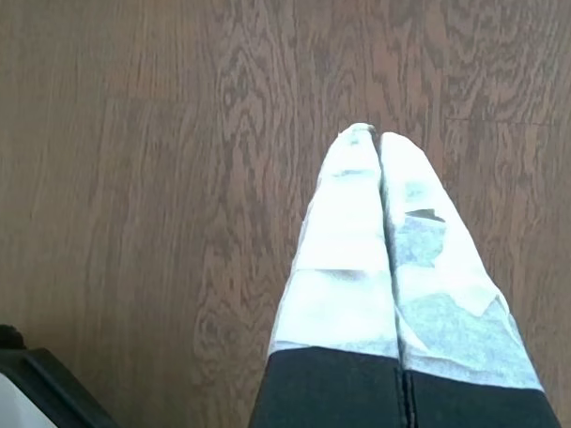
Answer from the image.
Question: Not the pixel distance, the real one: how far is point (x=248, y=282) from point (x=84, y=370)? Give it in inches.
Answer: 7.9 in

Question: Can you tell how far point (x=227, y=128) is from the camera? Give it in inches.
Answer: 27.8 in

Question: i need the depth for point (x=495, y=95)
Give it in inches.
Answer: 27.4 in

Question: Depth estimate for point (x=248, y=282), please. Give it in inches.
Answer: 27.1 in

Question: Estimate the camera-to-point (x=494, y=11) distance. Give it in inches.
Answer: 27.7 in

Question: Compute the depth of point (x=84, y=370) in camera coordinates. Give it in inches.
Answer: 26.9 in

